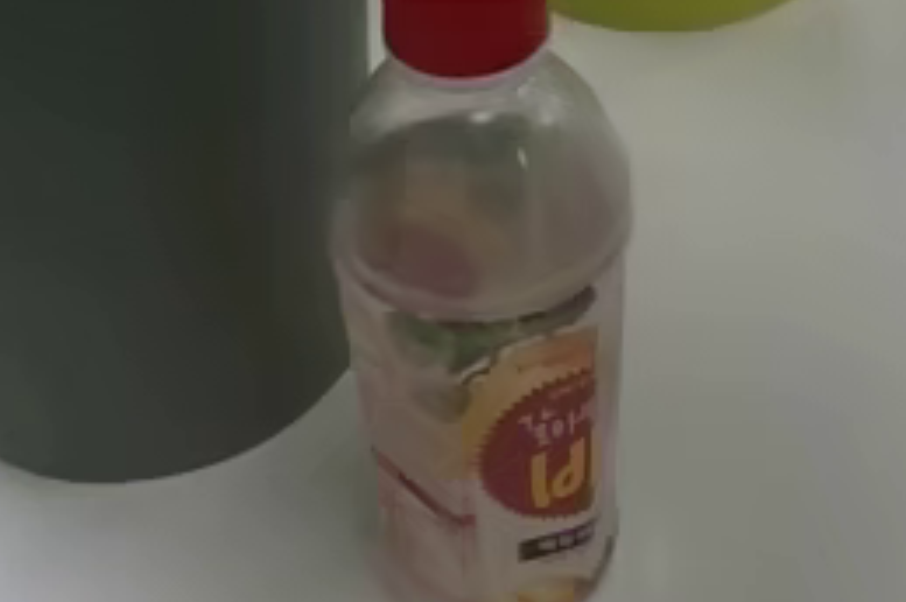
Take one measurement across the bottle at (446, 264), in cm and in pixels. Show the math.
Actual size ≈ 6.0 cm
Edges: (336, 259), (619, 272)
Size in the image = √((619 - 336)² + (272 - 259)²) = 283 px
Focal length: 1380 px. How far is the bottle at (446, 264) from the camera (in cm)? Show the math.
Depth = focal length × actual size / size in the image = 1380 × 6.0 / 283 = 29.3 cm
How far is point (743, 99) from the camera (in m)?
0.538
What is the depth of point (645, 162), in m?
0.518
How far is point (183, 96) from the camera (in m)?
0.322
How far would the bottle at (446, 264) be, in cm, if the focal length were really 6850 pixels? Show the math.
Depth = focal length × actual size / size in the image = 6850 × 6.0 / 283 = 145.2 cm
